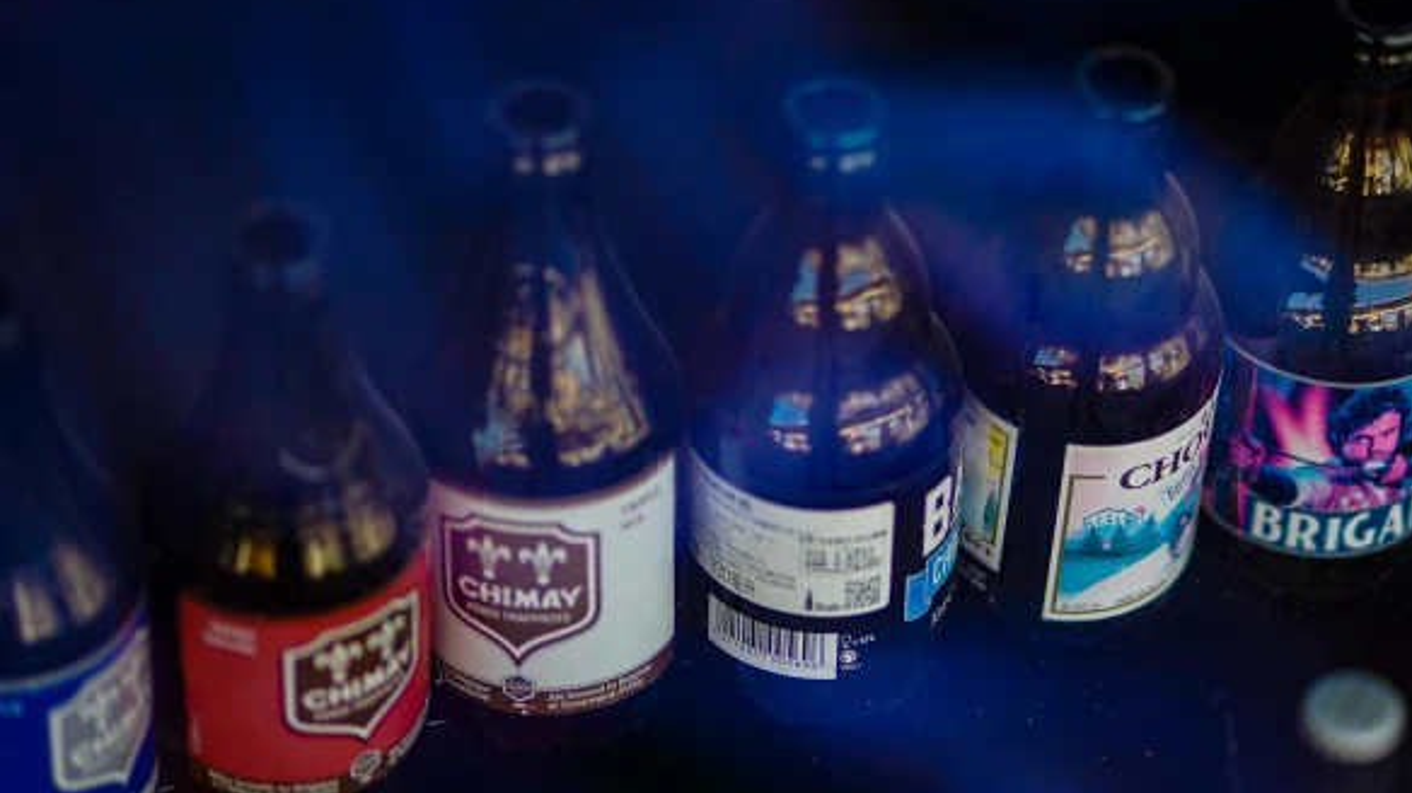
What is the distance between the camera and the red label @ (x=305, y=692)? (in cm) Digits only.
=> 109.3
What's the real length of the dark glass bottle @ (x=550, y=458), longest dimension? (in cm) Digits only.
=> 16.9
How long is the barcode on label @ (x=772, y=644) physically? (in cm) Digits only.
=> 3.5
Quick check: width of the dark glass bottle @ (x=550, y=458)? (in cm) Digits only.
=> 6.3
